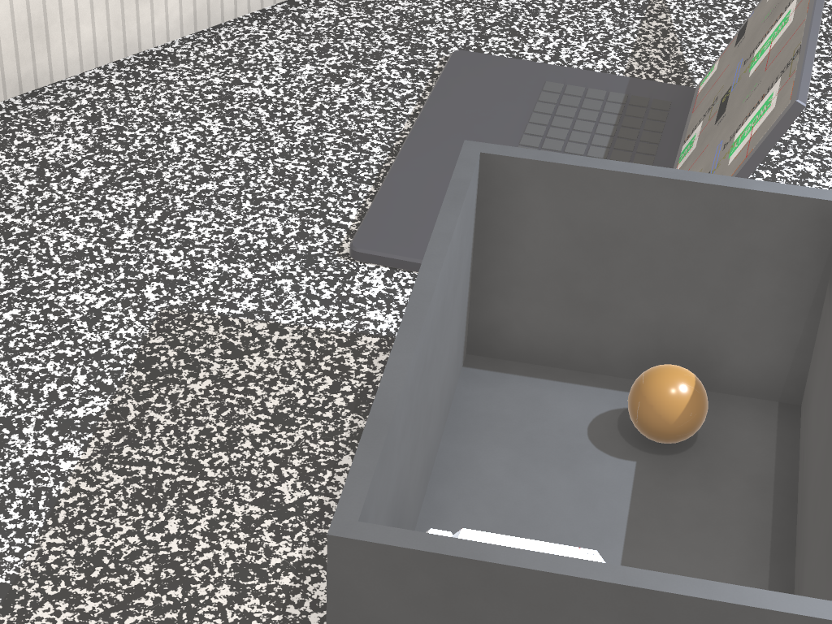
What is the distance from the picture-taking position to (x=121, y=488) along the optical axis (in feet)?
3.665

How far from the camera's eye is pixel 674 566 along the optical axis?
1.075 metres

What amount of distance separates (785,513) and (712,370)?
127 millimetres

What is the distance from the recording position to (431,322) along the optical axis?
102.0 cm

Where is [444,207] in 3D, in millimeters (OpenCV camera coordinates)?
(18, -65, 1083)

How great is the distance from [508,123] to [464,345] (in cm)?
32.1

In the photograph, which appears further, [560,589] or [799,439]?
[799,439]

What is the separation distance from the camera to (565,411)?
1191 mm

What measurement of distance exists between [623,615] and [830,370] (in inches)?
10.79

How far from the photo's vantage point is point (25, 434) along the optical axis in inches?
45.50

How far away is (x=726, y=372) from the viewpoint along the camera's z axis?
1.201 metres

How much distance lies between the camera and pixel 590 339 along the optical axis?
3.963 feet

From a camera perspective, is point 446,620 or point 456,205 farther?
point 456,205

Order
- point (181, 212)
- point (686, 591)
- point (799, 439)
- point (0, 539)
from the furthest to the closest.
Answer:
point (181, 212) > point (799, 439) > point (0, 539) > point (686, 591)

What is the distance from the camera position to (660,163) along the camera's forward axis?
1.435 meters

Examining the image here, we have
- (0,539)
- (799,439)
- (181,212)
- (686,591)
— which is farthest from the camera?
(181,212)

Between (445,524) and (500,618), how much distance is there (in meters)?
0.240

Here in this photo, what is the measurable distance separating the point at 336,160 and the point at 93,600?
516mm

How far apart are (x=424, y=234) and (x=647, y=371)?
0.836 feet

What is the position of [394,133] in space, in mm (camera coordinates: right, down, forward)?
(-18, -151, 1480)

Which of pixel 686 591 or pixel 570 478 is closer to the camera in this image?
pixel 686 591

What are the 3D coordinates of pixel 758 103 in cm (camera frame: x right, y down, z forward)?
(24.6, -15.0, 125.6)

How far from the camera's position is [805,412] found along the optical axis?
116.6 cm
